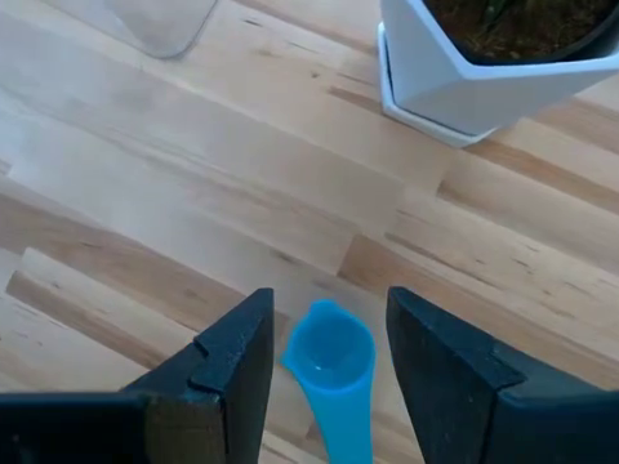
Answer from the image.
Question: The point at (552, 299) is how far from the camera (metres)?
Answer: About 0.323 m.

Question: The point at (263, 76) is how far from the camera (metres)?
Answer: About 0.353 m.

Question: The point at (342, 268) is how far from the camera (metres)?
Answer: About 0.334 m.

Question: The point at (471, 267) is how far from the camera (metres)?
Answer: About 0.329 m.

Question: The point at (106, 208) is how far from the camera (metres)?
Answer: About 0.349 m.

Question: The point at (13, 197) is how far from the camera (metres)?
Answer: About 0.354 m.

